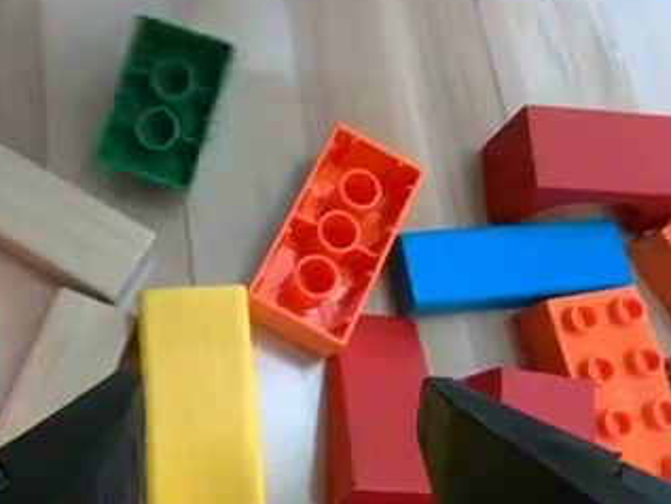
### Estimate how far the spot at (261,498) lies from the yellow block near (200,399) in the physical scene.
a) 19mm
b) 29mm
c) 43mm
b

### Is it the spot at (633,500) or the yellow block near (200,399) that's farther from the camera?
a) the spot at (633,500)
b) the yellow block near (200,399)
b

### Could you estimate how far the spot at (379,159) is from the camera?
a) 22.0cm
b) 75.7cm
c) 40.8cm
a

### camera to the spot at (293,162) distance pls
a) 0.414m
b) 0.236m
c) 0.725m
b

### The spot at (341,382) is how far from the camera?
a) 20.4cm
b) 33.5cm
a

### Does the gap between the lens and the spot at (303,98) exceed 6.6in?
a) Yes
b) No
a

